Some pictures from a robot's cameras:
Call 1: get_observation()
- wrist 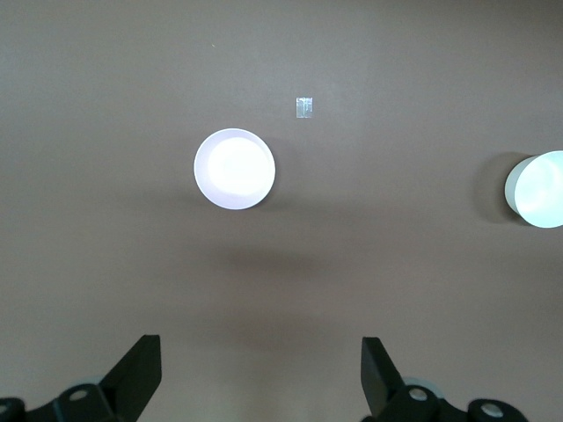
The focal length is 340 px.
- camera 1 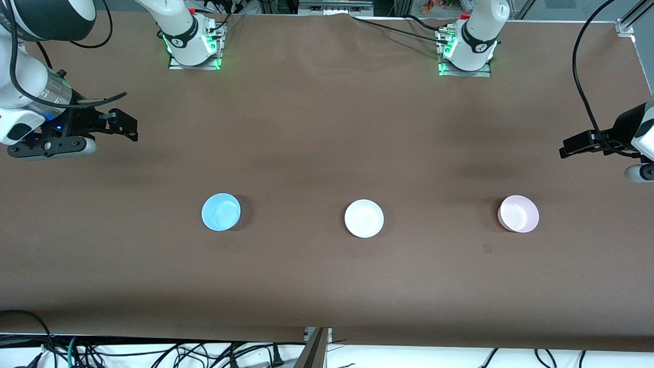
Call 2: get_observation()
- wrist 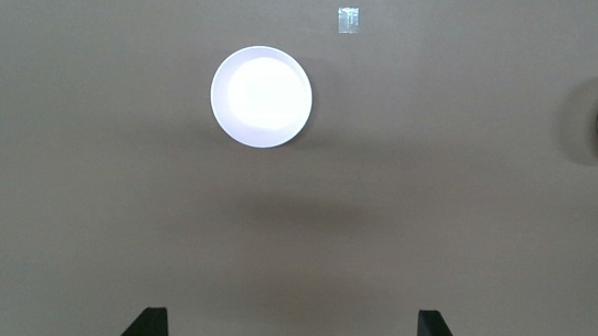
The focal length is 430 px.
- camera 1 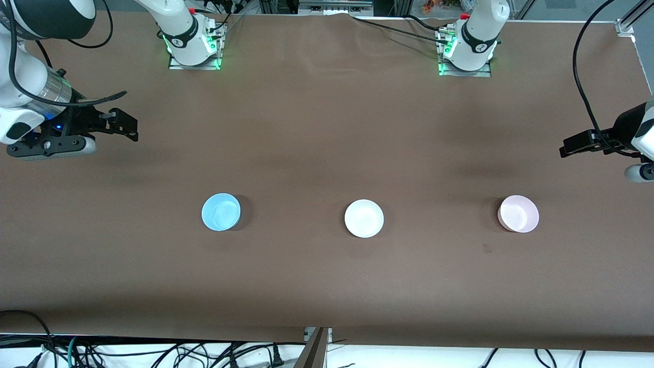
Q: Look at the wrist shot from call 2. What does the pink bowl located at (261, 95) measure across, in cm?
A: ~12.5 cm
